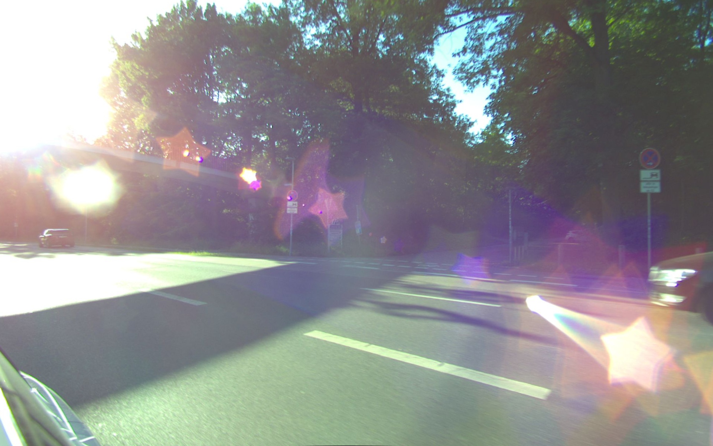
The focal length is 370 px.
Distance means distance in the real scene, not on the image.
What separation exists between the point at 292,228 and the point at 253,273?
1609 cm

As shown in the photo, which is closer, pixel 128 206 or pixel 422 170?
pixel 422 170

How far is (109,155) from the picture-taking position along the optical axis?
20276 millimetres

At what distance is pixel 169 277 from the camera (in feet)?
38.2

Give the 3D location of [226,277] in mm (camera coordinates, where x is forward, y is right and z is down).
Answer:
(11008, -3695, 1597)

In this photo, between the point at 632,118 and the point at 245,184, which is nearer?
the point at 632,118

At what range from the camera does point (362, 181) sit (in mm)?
23560

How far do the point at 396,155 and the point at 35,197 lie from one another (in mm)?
58136

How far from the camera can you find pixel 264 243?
2598 cm

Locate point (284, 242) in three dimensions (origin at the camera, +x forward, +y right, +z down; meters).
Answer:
(25.88, -4.63, 1.44)

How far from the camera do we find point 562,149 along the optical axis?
50.1 feet

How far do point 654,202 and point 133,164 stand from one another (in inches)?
1156

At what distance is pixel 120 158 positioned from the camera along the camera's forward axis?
20.7 m

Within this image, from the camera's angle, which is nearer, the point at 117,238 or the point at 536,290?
the point at 536,290

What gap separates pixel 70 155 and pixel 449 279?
20372 mm

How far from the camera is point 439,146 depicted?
3213 centimetres

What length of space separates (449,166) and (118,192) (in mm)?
38431

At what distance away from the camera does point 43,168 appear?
58.3 metres

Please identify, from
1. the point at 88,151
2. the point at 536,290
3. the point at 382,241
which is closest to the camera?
the point at 536,290

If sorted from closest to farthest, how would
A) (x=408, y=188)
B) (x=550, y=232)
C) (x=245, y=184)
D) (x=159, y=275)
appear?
(x=159, y=275)
(x=245, y=184)
(x=408, y=188)
(x=550, y=232)

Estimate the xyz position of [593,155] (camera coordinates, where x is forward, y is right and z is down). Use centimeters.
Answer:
(1299, 850, -224)

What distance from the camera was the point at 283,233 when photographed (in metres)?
26.5

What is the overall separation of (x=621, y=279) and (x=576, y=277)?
106cm
